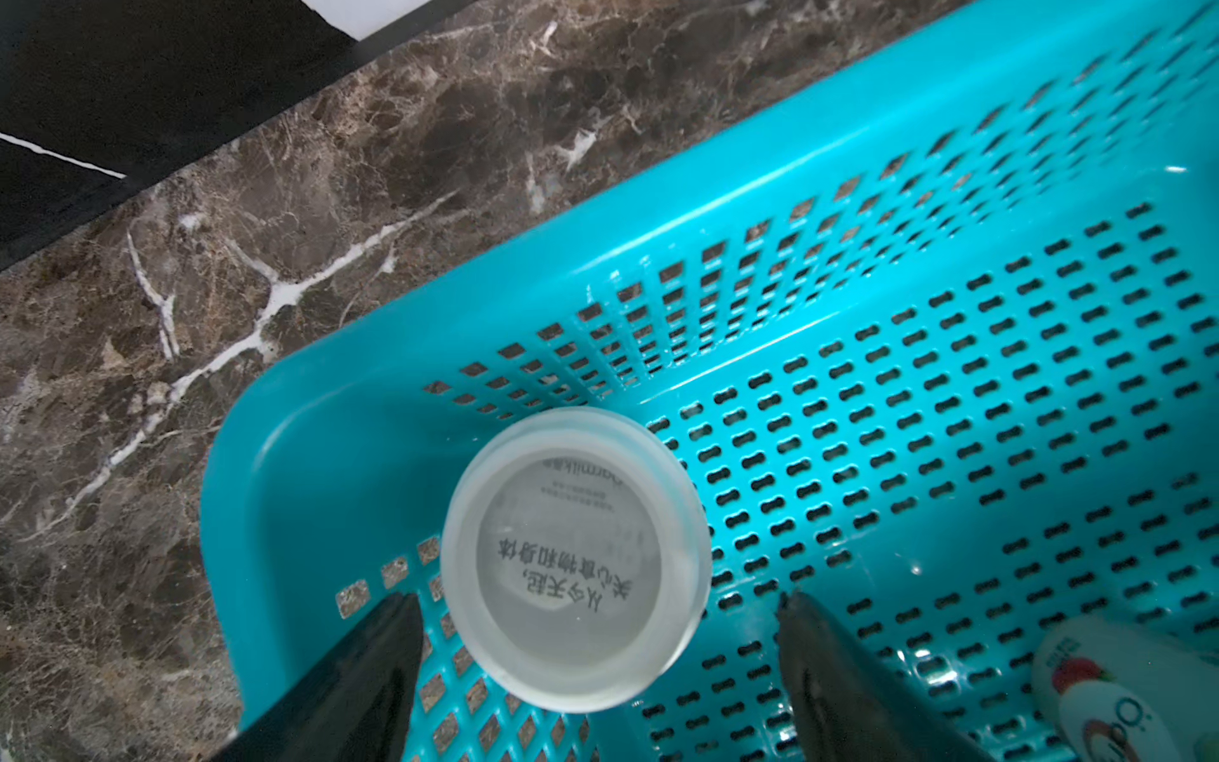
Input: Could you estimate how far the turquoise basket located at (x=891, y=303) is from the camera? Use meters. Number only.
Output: 0.171
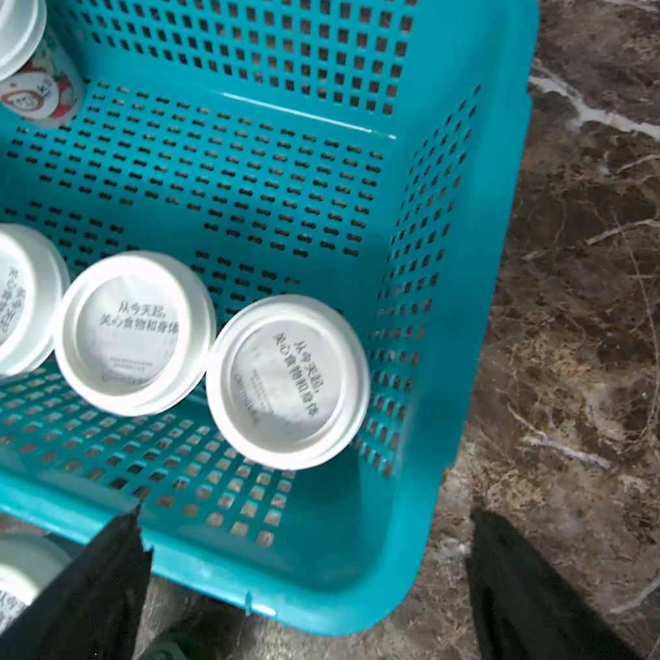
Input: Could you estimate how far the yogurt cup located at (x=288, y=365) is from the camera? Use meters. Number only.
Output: 0.200
